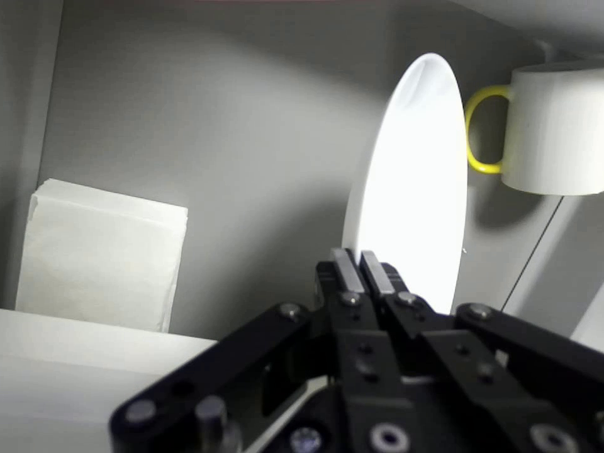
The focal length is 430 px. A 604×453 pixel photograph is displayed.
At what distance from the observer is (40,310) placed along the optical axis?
31.3cm

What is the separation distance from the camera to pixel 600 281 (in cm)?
42.6

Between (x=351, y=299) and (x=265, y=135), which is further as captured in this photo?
(x=265, y=135)

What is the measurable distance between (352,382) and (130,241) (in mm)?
269

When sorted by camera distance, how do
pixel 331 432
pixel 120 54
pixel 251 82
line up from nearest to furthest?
pixel 331 432 → pixel 120 54 → pixel 251 82

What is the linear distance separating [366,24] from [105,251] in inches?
10.55

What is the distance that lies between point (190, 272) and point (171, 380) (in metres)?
0.304

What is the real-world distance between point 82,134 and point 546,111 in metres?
0.357

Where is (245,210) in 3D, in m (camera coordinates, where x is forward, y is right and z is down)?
(0.376, -0.051, -0.014)

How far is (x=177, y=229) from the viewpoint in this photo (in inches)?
12.72

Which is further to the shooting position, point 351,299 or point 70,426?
point 70,426

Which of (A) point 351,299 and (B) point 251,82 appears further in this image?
(B) point 251,82

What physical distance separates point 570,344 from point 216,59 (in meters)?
0.296

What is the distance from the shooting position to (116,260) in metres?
0.316

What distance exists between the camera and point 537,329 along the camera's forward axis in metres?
0.118

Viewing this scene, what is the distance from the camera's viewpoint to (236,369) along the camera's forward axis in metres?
0.095

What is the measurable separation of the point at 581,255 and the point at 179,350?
1.294ft

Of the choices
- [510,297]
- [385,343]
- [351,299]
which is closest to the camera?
[385,343]

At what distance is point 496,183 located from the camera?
1.426 feet

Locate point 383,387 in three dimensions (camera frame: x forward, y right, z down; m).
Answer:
(0.084, 0.015, 0.031)

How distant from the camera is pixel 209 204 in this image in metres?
0.366

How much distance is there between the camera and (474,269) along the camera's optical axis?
468mm

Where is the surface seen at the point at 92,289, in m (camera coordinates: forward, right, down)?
(0.319, -0.161, 0.048)
